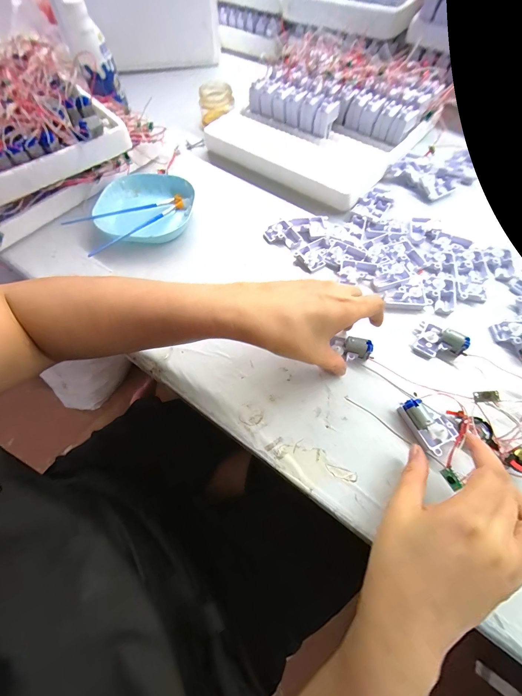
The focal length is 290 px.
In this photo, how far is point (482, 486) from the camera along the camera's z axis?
192 millimetres

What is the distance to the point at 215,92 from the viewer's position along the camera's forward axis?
1.705ft

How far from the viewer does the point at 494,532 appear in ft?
0.590

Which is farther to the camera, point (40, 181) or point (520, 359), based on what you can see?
point (40, 181)

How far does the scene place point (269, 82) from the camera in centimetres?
49.4

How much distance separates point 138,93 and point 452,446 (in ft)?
3.002

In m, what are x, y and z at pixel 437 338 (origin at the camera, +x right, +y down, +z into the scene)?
(0.189, -0.010, 0.311)

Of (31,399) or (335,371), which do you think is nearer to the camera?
(335,371)

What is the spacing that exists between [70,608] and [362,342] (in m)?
0.308

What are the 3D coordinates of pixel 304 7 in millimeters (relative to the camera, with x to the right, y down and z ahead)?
(88, -684, 582)

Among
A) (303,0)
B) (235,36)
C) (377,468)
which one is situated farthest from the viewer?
(235,36)

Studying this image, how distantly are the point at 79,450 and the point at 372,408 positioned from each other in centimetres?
43.2

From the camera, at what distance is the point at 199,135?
0.518 metres

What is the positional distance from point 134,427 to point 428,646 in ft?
1.393

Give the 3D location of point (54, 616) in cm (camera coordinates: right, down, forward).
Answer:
(-12.5, 16.2, 17.5)

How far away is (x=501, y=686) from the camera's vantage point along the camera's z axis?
653 millimetres

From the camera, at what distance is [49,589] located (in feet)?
0.594

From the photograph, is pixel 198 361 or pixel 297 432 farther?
pixel 198 361

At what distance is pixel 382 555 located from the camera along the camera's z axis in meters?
0.198

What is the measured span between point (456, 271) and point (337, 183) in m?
0.248

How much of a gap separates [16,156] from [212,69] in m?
0.599

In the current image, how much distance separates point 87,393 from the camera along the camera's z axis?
0.983 meters

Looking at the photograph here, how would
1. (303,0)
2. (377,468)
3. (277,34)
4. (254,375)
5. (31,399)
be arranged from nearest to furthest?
(377,468) < (254,375) < (303,0) < (277,34) < (31,399)
